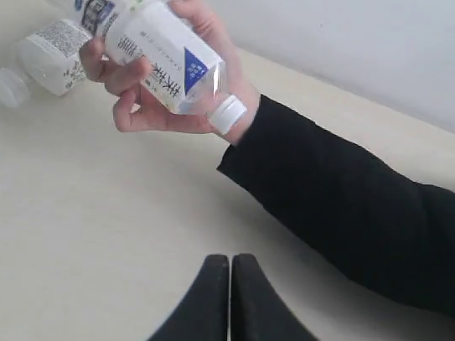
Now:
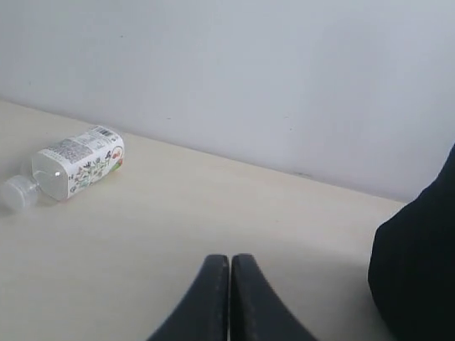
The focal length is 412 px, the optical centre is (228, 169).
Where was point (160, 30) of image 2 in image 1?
out of view
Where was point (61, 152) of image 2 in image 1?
[54, 41]
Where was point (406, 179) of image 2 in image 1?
[435, 96]
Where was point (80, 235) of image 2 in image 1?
[78, 139]
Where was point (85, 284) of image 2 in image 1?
[84, 198]
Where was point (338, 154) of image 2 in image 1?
[368, 60]
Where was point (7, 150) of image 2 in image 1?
out of view
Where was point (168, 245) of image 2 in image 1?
[170, 158]
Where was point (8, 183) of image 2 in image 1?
out of view
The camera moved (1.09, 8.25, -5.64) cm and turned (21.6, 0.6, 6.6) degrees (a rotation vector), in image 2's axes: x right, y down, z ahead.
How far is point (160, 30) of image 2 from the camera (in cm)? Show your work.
Match in image 1: out of view, so can't triangulate
Depth: about 64.1 cm
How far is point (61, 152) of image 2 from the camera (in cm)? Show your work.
Match in image 1: (54, 41)
Lens distortion: small
Without the rotation = (54, 41) rotated by (-21.6, -0.6, -6.6) degrees = (51, 220)
Shift in y = 220 - 152 = 68 px
Pixels from centre = 220 - 169 = 51 px
Depth = (focal length * move down - pixels from centre * move ahead) / shift = (412 * 8.25 - 51 * (-5.64)) / 68 = (3399 - (-287.64)) / 68 = 3686.64 / 68 = 54.2 cm
